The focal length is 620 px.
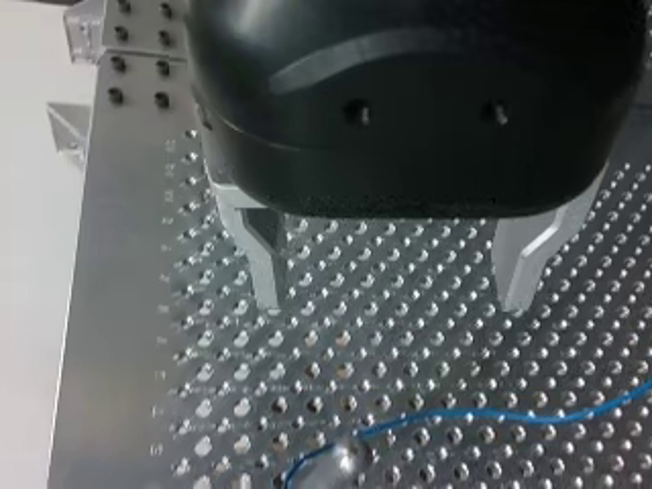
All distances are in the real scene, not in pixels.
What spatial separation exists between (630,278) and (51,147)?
40.9cm

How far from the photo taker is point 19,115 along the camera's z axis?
1.430 feet

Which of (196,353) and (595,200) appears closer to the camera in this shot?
(196,353)

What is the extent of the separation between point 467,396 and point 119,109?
29.2 centimetres

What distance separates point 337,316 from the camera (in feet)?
1.227

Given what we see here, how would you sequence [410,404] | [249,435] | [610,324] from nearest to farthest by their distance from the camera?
[249,435] → [410,404] → [610,324]

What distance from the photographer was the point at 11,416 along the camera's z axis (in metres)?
0.318

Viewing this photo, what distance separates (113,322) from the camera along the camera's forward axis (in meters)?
0.346

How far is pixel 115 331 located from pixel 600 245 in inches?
13.16

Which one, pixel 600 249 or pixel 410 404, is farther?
pixel 600 249

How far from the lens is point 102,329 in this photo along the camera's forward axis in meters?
0.344

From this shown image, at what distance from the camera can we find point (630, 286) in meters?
0.431

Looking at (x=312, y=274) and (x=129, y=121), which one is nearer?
(x=312, y=274)

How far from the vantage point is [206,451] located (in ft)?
1.054

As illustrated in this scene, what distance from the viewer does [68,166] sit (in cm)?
42.0

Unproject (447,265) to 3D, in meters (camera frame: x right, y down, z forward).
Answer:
(0.081, 0.014, 0.410)

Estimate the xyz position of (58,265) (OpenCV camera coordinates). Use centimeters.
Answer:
(-16.1, 1.3, 37.9)

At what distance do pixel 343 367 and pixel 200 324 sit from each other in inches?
3.39

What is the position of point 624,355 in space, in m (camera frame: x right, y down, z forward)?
(0.198, 0.074, 0.403)

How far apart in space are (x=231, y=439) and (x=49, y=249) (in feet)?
0.541

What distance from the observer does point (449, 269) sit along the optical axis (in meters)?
0.408

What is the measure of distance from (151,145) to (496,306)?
249 millimetres

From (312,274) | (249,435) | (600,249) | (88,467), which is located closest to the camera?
(88,467)
